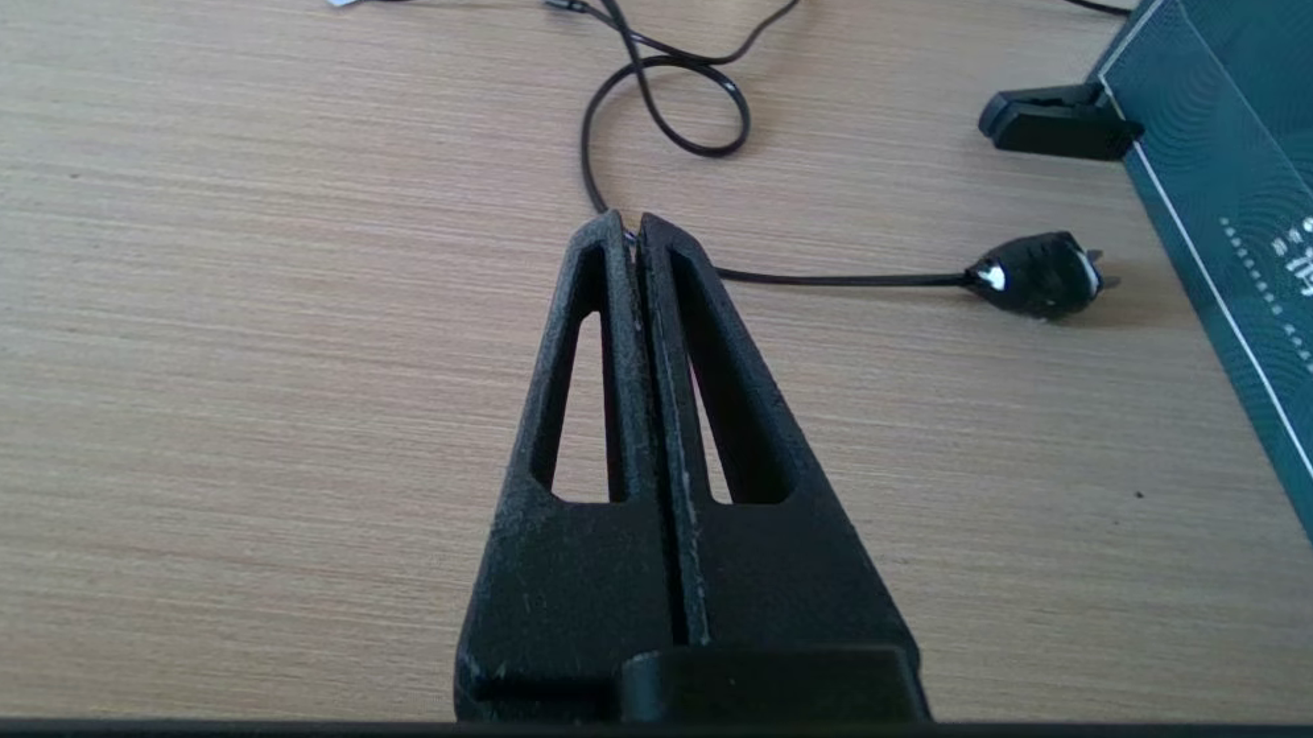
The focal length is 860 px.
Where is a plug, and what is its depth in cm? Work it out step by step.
Pixel: (1035, 276)
Edge pixels: (1026, 237), (1053, 318)
Apparent span = sqrt((1053 - 1026)^2 + (318 - 237)^2) = 85 px
Real span ≈ 3.0 cm
Distance from the camera = focal length * real span / apparent span = 860 * 3.0 / 85 = 30.4 cm
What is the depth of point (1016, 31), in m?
0.431
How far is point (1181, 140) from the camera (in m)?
0.339
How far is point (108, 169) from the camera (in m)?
0.324
